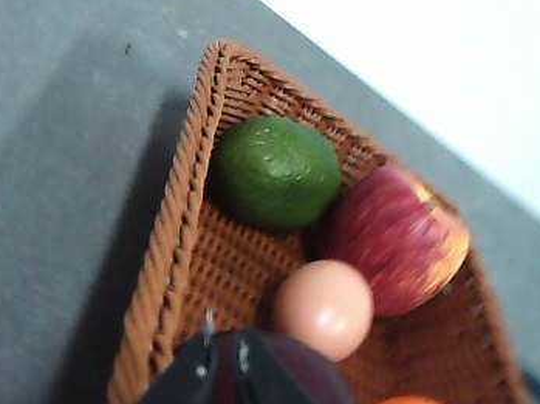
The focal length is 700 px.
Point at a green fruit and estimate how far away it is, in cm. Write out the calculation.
Pixel: (276, 167)
Edges: (276, 116), (276, 229)
Size in pixels = 229 − 116 = 113 px
Actual size ≈ 5.8 cm
Distance from the camera = focal length × actual size ÷ size in pixels = 700 × 5.8 ÷ 113 = 35.9 cm
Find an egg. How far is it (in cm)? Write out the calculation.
Pixel: (324, 304)
Edges: (283, 282), (369, 328)
Size in pixels = √((369 − 283)² + (328 − 282)²) = 98 px
Actual size ≈ 4.3 cm
Distance from the camera = focal length × actual size ÷ size in pixels = 700 × 4.3 ÷ 98 = 30.7 cm
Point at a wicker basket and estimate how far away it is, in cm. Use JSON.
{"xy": [447, 350], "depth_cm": 35.7}
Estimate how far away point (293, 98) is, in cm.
41.2
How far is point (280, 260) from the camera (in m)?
0.376
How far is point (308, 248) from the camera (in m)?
0.401
